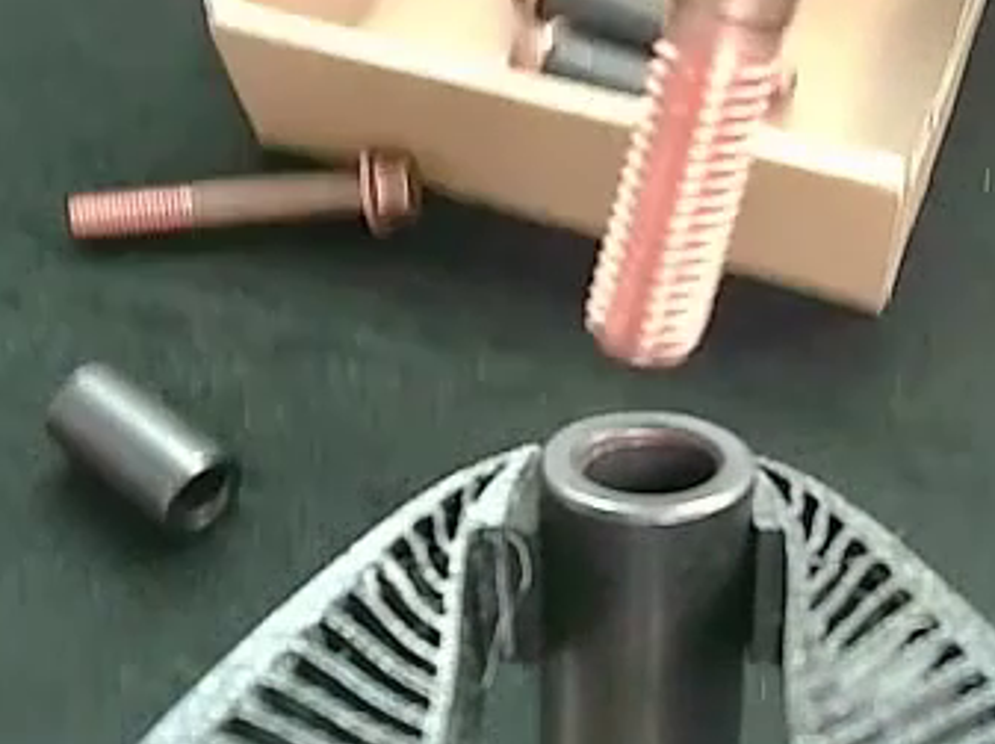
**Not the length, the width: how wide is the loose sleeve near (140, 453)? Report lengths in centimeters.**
Roughly 1.9 cm

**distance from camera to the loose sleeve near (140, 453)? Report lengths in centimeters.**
Roughly 25.0 cm

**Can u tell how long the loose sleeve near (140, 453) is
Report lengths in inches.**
Roughly 1.5 in

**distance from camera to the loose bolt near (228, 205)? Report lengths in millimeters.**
Roughly 301 mm

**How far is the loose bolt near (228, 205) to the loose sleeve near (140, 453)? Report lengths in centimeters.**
Roughly 7.0 cm

